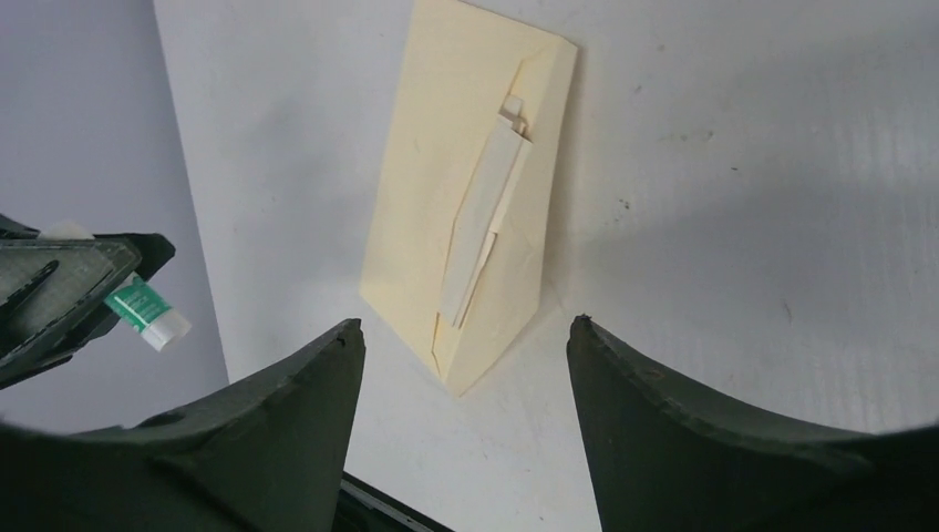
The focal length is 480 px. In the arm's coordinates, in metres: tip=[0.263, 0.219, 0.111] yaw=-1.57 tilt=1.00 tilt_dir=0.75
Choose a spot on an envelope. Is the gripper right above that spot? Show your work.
Envelope: pixel (454, 249)
Where the gripper would land: (624, 277)
Gap right in the picture ≈ -0.113 m
Gap up in the picture ≈ -0.002 m
Picture right, in the arm's axes = (cos(yaw), sin(yaw)) = (cos(-1.57), sin(-1.57)) = (0.001, -1.000)
Picture up, in the arm's axes = (-sin(yaw), cos(yaw)) = (1.000, 0.001)
Move = gap right × picture right + gap up × picture up = -0.113 × (0.001, -1.000) + (-0.002) × (1.000, 0.001) = (-0.002, 0.113) m
Goal = tip + move = (0.263, 0.219) + (-0.002, 0.113) = (0.261, 0.332) m
Distance to move = √((-0.002)² + 0.113²) = 0.113 m
Lined up (within 0.02 m)? 0.113 ≥ 0.02, so no
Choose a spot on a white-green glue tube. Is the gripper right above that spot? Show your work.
White-green glue tube: pixel (135, 302)
Where the gripper would land: (624, 277)
Gap right in the picture ≈ -0.175 m
Gap up in the picture ≈ -0.017 m
Picture right, in the arm's axes = (cos(yaw), sin(yaw)) = (cos(-1.57), sin(-1.57)) = (0.001, -1.000)
Picture up, in the arm's axes = (-sin(yaw), cos(yaw)) = (1.000, 0.001)
Move = gap right × picture right + gap up × picture up = -0.175 × (0.001, -1.000) + (-0.017) × (1.000, 0.001) = (-0.017, 0.175) m
Goal = tip + move = (0.263, 0.219) + (-0.017, 0.175) = (0.246, 0.394) m
Distance to move = √((-0.017)² + 0.175²) = 0.176 m
Lined up (within 0.02 m)? 0.176 ≥ 0.02, so no
